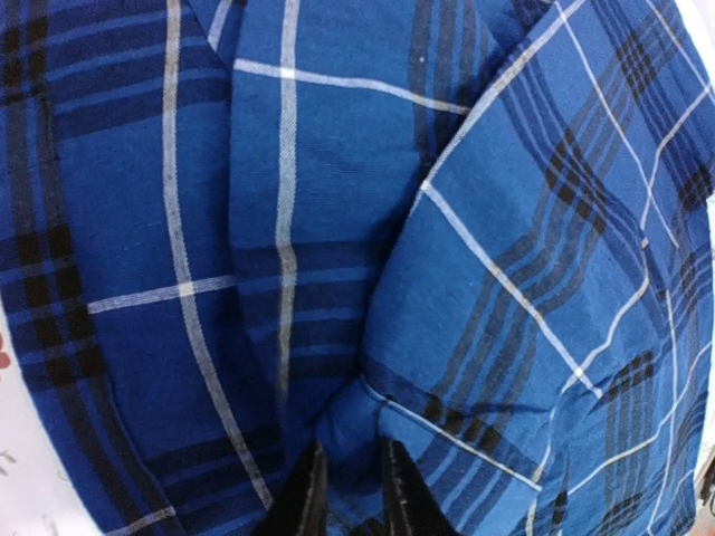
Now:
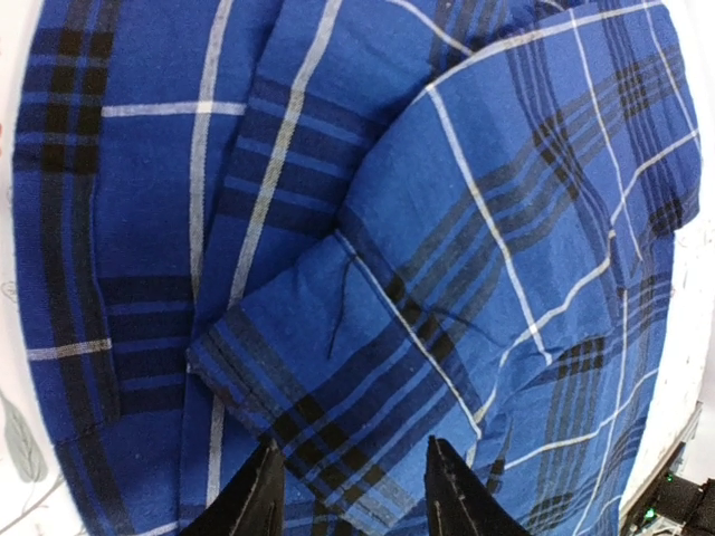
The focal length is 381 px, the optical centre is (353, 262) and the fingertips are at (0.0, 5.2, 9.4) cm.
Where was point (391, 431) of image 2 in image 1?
[454, 524]
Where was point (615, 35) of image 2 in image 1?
[606, 9]
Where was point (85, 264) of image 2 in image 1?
[127, 452]
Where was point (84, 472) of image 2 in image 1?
out of view
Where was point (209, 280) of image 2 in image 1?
[247, 439]
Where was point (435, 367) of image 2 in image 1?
[485, 460]
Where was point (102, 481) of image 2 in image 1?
out of view
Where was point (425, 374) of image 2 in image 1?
[476, 470]
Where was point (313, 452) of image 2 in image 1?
out of view
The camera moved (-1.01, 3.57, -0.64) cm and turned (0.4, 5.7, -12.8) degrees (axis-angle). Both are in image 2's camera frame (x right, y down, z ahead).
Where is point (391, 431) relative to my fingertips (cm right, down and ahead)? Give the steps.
In image 1: (454, 524)
Lens distortion: too large to triangulate
Depth by eye ≈ 10.7 cm
Right of the camera ≈ 1.1 cm
Down from the camera ≈ 5.1 cm
From the fingertips = (right, down, depth) - fingertips = (1.1, 5.1, 10.7) - (0.0, 5.2, 9.4) = (1.1, -0.1, 1.3) cm
Is that point where the fingertips would close? maybe
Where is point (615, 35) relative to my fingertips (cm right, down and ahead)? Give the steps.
In image 1: (606, 9)
Lens distortion: too large to triangulate
Depth by eye ≈ 17.3 cm
Right of the camera ≈ 16.6 cm
Down from the camera ≈ -14.5 cm
From the fingertips = (right, down, depth) - fingertips = (16.6, -14.5, 17.3) - (0.0, 5.2, 9.4) = (16.6, -19.7, 7.9) cm
Is that point where the fingertips would close? no
